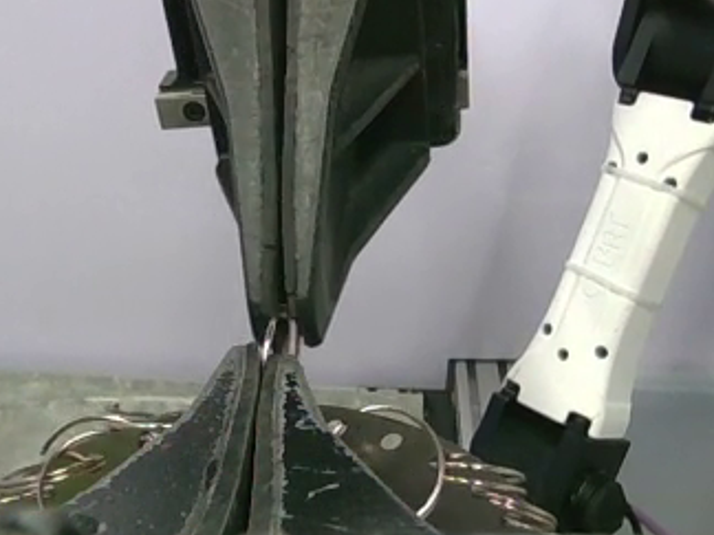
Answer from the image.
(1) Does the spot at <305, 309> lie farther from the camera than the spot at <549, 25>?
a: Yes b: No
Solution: b
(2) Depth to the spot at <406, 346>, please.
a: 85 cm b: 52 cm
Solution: a
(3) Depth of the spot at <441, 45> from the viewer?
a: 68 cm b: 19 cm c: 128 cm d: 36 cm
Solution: b
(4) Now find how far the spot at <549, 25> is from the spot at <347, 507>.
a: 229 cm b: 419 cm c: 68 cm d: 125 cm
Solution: c
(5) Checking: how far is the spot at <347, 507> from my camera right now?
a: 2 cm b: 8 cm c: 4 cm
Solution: b
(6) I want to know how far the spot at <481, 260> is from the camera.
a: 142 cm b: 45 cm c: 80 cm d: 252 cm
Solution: c
